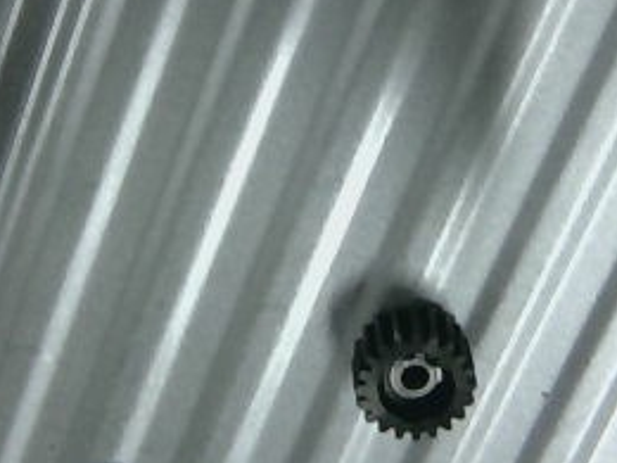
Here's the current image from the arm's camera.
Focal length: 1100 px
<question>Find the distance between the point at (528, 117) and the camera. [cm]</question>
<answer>Approx. 19.0 cm</answer>
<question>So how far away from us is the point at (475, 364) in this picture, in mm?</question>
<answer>Approx. 207 mm</answer>
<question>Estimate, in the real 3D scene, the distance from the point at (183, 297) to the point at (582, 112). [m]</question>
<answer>Approx. 0.079 m</answer>
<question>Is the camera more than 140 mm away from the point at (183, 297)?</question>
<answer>Yes</answer>
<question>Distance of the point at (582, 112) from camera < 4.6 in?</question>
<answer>No</answer>
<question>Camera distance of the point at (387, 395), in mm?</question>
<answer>Approx. 199 mm</answer>
